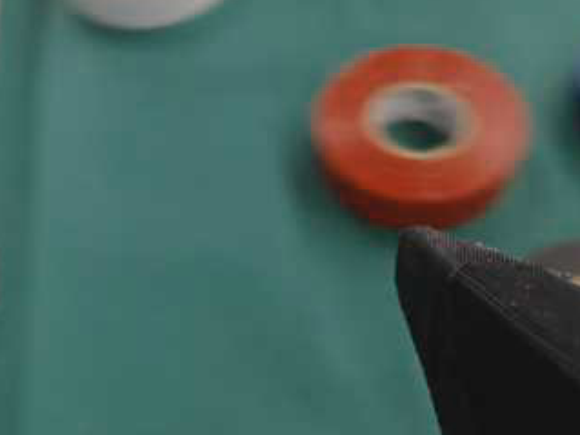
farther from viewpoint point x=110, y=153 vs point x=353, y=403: point x=110, y=153
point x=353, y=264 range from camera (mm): 414
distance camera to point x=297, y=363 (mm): 390
